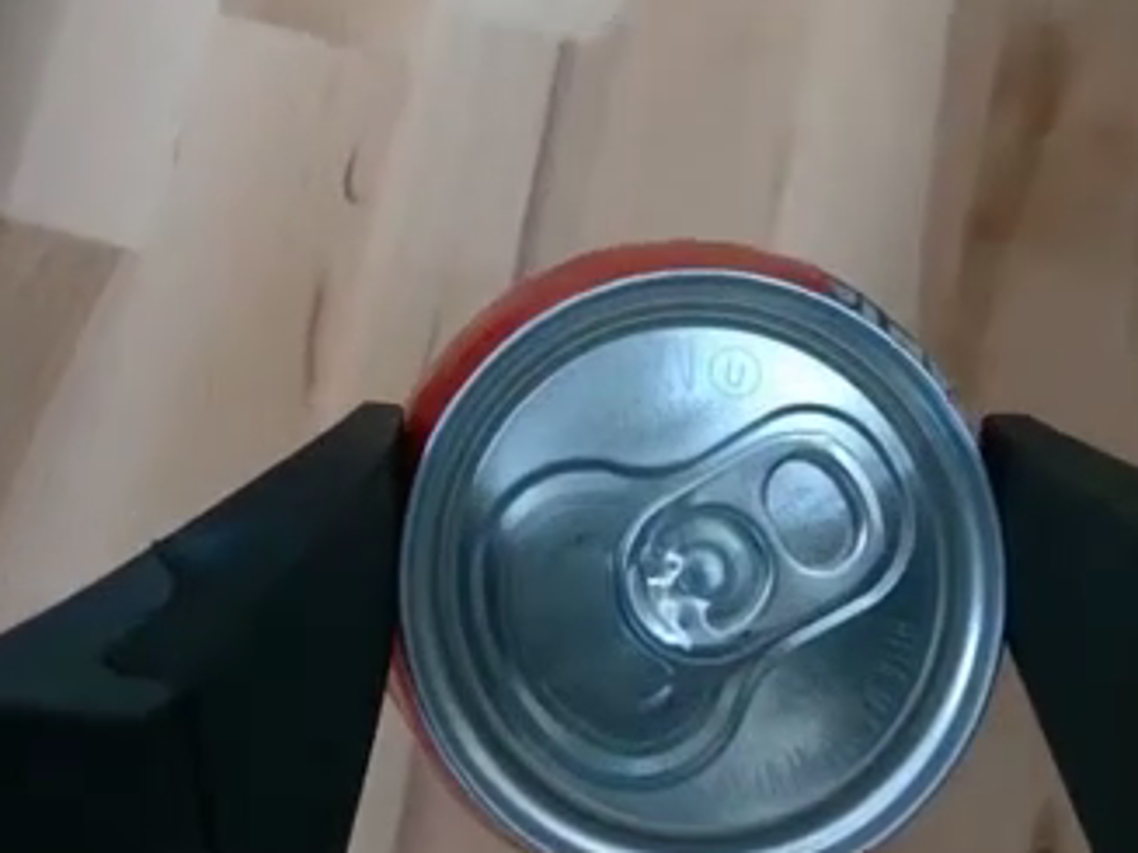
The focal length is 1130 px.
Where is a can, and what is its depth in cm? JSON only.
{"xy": [704, 544], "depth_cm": 9.4}
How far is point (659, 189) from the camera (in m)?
0.246
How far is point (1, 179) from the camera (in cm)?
22.8
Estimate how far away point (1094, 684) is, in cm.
8.5
